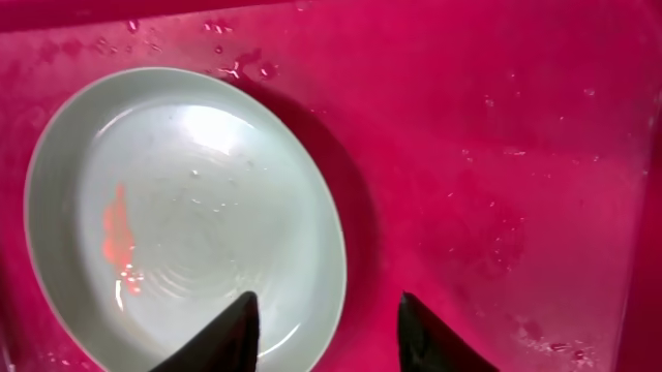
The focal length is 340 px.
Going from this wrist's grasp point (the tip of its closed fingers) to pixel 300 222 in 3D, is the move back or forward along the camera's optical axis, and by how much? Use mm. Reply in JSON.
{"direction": "forward", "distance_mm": 75}

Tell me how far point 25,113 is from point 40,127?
1.3cm

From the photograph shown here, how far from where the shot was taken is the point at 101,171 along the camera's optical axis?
0.193 m

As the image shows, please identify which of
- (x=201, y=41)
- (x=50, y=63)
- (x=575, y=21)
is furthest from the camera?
(x=50, y=63)

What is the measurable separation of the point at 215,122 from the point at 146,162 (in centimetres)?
5.0

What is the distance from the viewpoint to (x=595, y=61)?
0.137 m

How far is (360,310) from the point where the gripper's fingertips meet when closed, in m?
0.090

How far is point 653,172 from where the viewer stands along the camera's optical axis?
13.8 cm

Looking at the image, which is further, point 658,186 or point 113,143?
point 113,143

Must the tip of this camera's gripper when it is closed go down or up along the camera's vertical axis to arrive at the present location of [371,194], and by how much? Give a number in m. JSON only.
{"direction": "up", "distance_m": 0.030}

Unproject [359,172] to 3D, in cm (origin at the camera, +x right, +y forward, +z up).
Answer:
(1.5, 16.5, 0.6)

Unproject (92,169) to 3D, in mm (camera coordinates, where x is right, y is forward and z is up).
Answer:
(-138, 195, 9)

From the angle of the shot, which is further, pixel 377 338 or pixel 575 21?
pixel 377 338

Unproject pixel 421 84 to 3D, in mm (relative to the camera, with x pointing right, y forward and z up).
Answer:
(42, 152, 46)

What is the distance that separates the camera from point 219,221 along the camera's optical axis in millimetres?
180

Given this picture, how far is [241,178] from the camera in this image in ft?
0.565

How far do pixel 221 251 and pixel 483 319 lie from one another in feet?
0.458

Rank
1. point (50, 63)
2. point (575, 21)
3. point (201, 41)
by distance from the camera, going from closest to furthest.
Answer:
point (575, 21) → point (201, 41) → point (50, 63)

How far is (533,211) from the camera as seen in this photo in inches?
5.98

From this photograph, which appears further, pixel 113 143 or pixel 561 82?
pixel 113 143

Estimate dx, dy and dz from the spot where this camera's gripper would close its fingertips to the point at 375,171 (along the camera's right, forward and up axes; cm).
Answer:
(2.4, 6.9, 4.1)

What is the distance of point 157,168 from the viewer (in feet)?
0.603

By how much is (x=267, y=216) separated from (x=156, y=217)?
2.69 inches

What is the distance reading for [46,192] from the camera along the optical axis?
19.7 centimetres

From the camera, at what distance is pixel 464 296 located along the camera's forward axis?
16.5cm

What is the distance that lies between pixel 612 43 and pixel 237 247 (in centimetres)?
19.3

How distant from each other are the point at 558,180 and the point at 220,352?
0.500 feet
